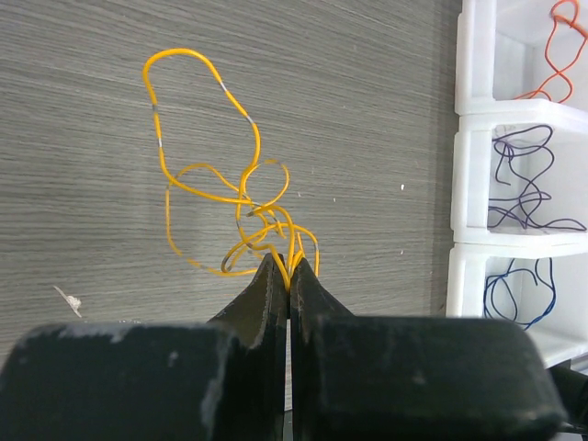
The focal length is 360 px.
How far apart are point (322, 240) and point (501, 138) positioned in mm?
252

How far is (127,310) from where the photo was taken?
0.225 metres

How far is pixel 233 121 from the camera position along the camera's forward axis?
0.832 ft

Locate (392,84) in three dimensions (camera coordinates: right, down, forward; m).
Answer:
(0.089, -0.127, 0.328)

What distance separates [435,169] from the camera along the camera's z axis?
364 mm

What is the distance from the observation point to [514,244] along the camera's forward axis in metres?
0.325

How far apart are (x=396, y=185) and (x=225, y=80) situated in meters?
0.180

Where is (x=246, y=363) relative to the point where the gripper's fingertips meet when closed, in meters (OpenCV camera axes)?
(-0.002, -0.002, -0.107)

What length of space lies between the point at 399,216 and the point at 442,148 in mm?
92

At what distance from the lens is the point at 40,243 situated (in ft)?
0.657

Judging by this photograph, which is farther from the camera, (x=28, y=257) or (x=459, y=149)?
(x=459, y=149)

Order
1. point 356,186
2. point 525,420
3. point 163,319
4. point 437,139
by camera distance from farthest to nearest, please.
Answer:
point 437,139 → point 356,186 → point 163,319 → point 525,420

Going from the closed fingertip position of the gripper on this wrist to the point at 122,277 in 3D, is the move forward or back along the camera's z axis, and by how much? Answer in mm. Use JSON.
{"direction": "forward", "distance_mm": 73}

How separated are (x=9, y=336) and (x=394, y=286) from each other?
0.956 feet

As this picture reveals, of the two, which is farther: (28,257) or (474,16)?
(474,16)

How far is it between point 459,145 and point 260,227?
0.692 feet

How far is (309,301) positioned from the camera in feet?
0.316

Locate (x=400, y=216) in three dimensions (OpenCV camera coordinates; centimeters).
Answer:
(10.0, -0.6, 34.2)

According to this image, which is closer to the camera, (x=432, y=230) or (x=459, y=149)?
(x=459, y=149)

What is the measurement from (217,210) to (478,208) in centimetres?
24.1

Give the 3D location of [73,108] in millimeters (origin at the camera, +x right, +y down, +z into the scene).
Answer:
(-127, -65, 204)

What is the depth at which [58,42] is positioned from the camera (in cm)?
19.9

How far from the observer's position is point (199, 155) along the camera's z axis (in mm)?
243

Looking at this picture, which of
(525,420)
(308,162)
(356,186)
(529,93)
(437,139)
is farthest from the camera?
(529,93)

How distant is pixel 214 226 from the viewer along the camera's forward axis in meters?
0.251

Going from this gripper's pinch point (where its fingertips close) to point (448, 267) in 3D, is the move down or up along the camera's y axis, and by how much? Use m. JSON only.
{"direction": "down", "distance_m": 0.030}

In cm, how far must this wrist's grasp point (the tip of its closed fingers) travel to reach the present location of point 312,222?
14.5
